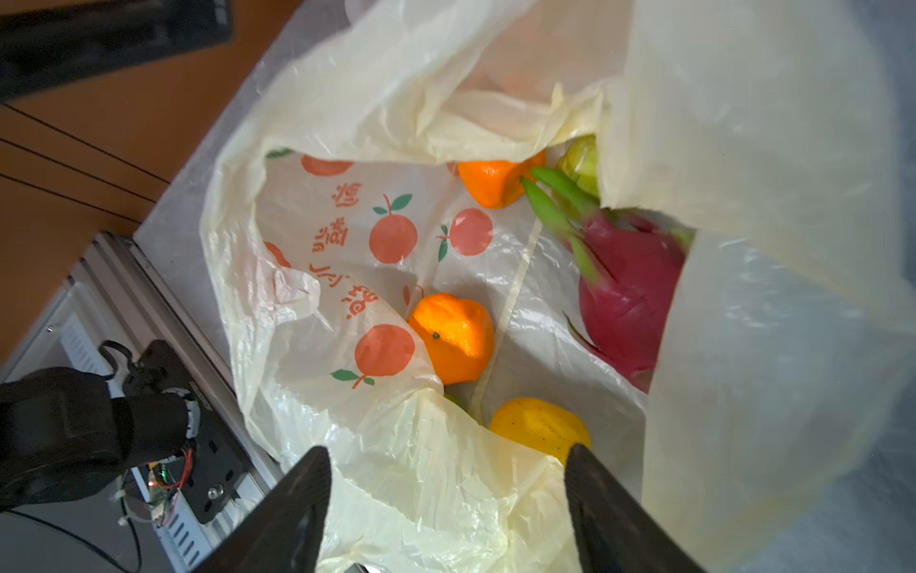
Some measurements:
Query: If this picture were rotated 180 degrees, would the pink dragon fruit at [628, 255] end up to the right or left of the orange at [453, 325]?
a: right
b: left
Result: b
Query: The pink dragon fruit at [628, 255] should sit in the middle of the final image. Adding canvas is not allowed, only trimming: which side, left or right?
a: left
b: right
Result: a
